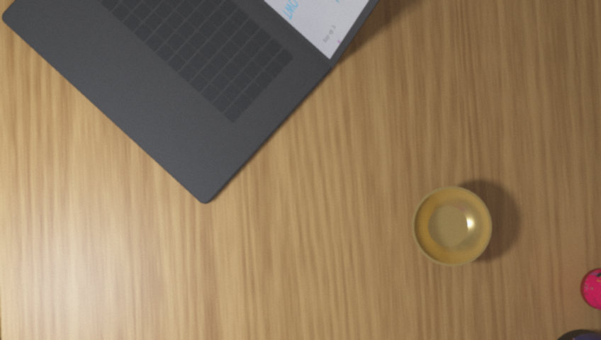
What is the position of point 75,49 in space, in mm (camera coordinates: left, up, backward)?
(281, 151, -1075)

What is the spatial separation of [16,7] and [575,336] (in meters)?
0.79

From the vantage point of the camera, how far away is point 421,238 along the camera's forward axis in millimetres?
1053

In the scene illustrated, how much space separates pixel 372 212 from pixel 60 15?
18.15 inches

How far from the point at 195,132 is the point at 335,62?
193 millimetres

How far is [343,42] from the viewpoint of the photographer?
3.374 feet

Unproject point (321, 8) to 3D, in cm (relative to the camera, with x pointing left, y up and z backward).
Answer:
(-2.5, 19.1, -101.3)

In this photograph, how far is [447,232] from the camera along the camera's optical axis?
3.492ft

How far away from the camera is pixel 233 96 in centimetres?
106.9

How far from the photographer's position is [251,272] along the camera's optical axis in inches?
42.00

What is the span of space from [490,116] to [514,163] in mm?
66

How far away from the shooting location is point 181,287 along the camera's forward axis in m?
1.07

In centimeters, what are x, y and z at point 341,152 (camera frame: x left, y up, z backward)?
(-5.2, 2.2, -107.6)

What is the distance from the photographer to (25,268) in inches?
42.08

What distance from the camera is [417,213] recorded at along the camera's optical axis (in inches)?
41.10

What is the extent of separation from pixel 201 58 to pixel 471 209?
38.3cm

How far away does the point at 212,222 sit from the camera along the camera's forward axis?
3.515 feet

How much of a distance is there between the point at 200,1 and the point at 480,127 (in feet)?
1.26
